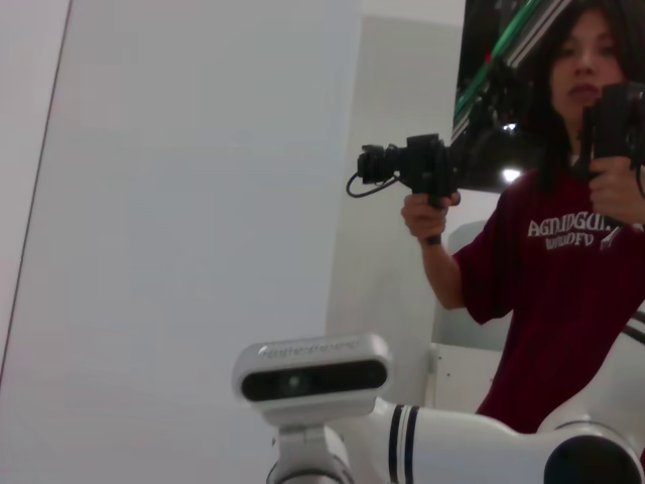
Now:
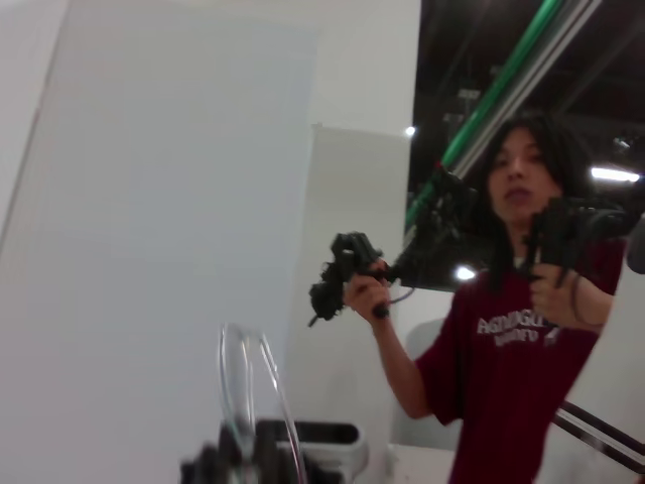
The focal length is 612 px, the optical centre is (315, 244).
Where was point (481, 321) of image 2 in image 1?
[532, 223]
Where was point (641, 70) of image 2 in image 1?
out of view
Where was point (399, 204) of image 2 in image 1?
[449, 101]
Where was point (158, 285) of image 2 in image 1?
[205, 191]
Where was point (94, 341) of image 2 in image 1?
[144, 246]
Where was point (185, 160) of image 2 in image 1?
[228, 58]
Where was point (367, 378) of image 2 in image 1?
[411, 280]
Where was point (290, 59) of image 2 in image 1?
out of view
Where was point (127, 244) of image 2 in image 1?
[172, 148]
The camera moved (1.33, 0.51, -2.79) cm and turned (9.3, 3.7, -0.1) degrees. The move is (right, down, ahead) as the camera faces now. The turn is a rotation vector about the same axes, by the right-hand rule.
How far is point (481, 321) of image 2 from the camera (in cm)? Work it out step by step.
Same point in image 1: (532, 223)
Lens distortion: small
Without the rotation = (532, 223) rotated by (-9.3, -3.7, 0.1) degrees = (490, 323)
Disparity in x = 490 - 481 = 9 px, too small to triangulate
Depth ~ 117.4 cm
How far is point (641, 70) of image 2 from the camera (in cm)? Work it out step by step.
Same point in image 1: out of view, so can't triangulate
Depth ~ 460.8 cm
